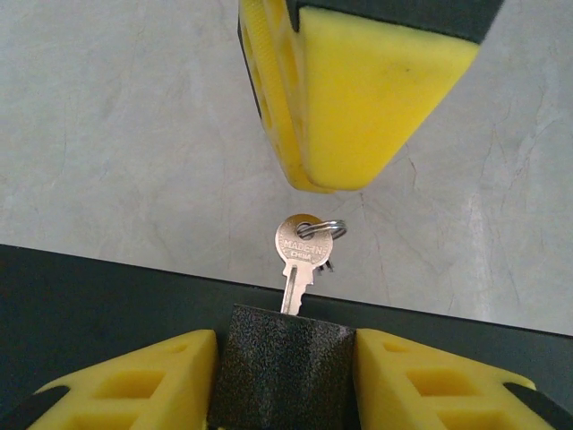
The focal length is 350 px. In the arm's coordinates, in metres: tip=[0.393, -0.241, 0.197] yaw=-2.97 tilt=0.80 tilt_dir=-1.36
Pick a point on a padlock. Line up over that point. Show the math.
Padlock: at (282, 376)
Spot straight below the gripper: (284, 349)
Offset right in the picture ≈ 0.000 m
Offset up in the picture ≈ -0.006 m
Picture right, in the arm's axes = (cos(yaw), sin(yaw)) = (cos(-2.97), sin(-2.97)) = (-0.985, -0.171)
Picture up, in the arm's axes = (-sin(yaw), cos(yaw)) = (0.171, -0.985)
Move = offset right × picture right + offset up × picture up = 0.000 × (-0.985, -0.171) + (-0.006) × (0.171, -0.985) = (-0.001, 0.006) m
Target = tip + move = (0.393, -0.241) + (-0.001, 0.006) = (0.392, -0.235) m
Length of the move = √((-0.001)² + 0.006²) = 0.006 m
Already lined up (within 0.02 m)? 0.006 < 0.02, so yes
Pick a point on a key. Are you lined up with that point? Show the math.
Key: at (303, 255)
Spot straight below the gripper: (284, 349)
Offset right in the picture ≈ 0.005 m
Offset up in the picture ≈ 0.023 m
Picture right, in the arm's axes = (cos(yaw), sin(yaw)) = (cos(-2.97), sin(-2.97)) = (-0.985, -0.171)
Picture up, in the arm's axes = (-sin(yaw), cos(yaw)) = (0.171, -0.985)
Move = offset right × picture right + offset up × picture up = 0.005 × (-0.985, -0.171) + 0.023 × (0.171, -0.985) = (-0.001, -0.024) m
Target = tip + move = (0.393, -0.241) + (-0.001, -0.024) = (0.392, -0.265) m
Length of the move = √((-0.001)² + (-0.024)²) = 0.024 m
Lined up (within 0.02 m)? 0.024 ≥ 0.02, so no
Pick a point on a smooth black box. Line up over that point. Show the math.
Smooth black box: at (89, 313)
Spot straight below the gripper: (284, 349)
Offset right in the picture ≈ -0.053 m
Offset up in the picture ≈ 0.009 m
Picture right, in the arm's axes = (cos(yaw), sin(yaw)) = (cos(-2.97), sin(-2.97)) = (-0.985, -0.171)
Picture up, in the arm's axes = (-sin(yaw), cos(yaw)) = (0.171, -0.985)
Move = offset right × picture right + offset up × picture up = -0.053 × (-0.985, -0.171) + 0.009 × (0.171, -0.985) = (0.054, 0.000) m
Target = tip + move = (0.393, -0.241) + (0.054, 0.000) = (0.447, -0.241) m
Length of the move = √(0.054² + 0.000²) = 0.054 m
Already lined up (within 0.02 m)? 0.054 ≥ 0.02, so no
